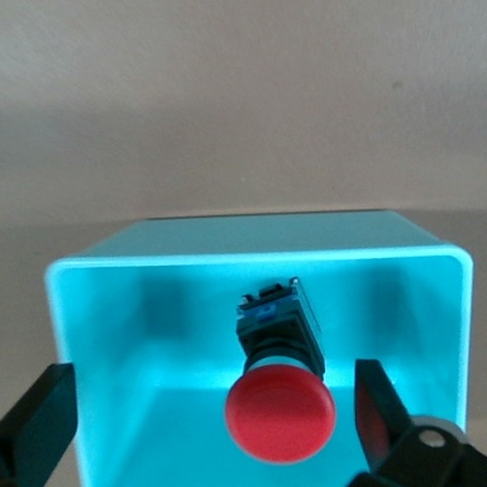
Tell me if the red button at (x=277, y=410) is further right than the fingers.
yes

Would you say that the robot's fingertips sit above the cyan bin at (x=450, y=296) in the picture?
No.

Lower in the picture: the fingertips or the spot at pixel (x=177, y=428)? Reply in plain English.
The spot at pixel (x=177, y=428) is lower in the picture.

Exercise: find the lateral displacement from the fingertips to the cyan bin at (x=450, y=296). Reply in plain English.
Taken left-right from the claw, the cyan bin at (x=450, y=296) is located 80 millimetres to the right.

